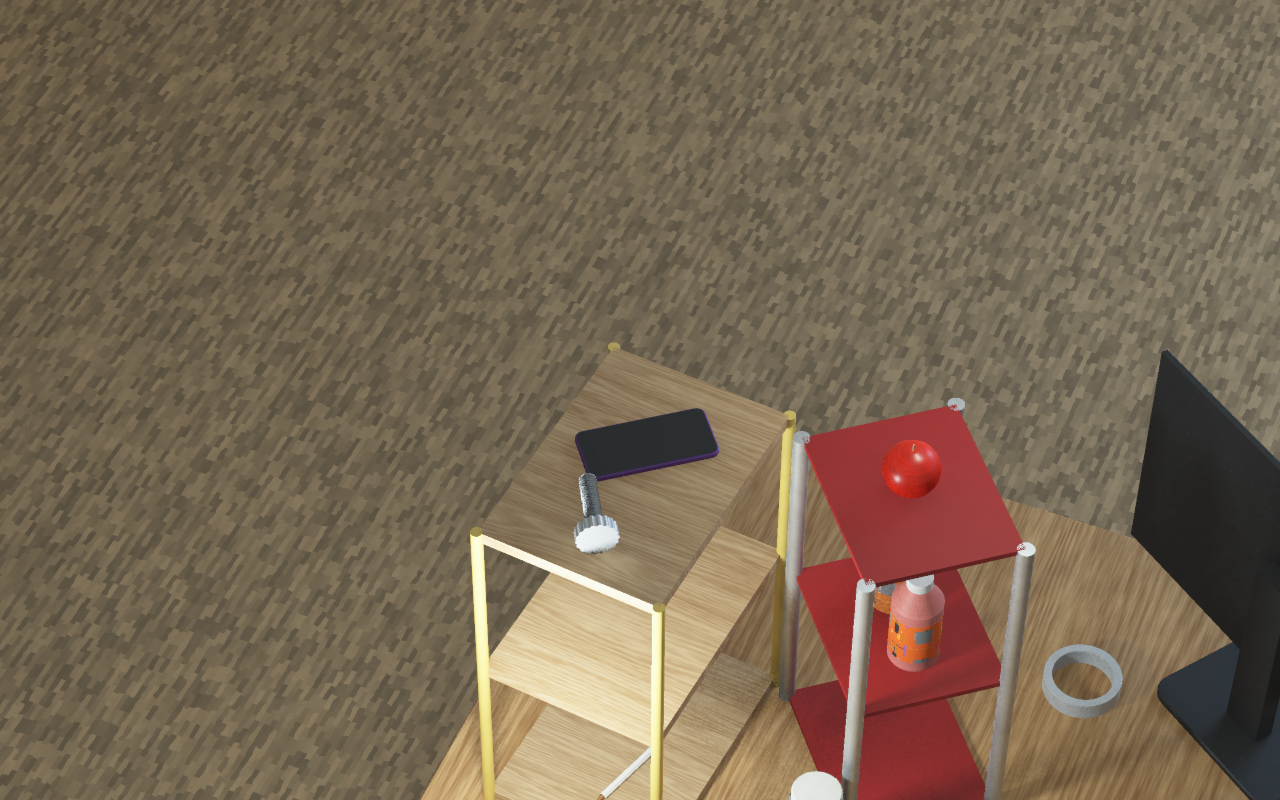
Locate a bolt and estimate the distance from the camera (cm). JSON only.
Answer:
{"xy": [594, 523], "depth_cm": 362.4}

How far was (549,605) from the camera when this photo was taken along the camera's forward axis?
12.834ft

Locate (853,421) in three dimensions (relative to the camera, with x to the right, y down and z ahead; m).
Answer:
(0.351, 0.035, 5.559)

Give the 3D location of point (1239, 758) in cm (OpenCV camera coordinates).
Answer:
(72.0, 43.1, 406.6)

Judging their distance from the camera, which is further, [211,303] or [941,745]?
[211,303]

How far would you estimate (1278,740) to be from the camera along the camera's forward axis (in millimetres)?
4085

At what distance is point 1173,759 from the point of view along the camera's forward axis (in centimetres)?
407.7

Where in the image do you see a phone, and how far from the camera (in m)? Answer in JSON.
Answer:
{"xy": [647, 444], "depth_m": 3.753}

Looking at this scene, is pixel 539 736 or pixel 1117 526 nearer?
pixel 539 736

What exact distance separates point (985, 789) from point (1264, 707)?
34.9cm

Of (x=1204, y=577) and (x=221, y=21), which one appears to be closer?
(x=1204, y=577)

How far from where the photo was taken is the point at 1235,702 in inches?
160.81

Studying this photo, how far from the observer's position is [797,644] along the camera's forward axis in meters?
4.061

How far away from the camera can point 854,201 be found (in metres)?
5.911

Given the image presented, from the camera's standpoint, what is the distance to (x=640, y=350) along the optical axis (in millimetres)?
5666

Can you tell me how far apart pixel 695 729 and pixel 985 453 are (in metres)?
1.542

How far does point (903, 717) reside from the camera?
4.110 metres

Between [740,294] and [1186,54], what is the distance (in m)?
1.031

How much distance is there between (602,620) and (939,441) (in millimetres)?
445
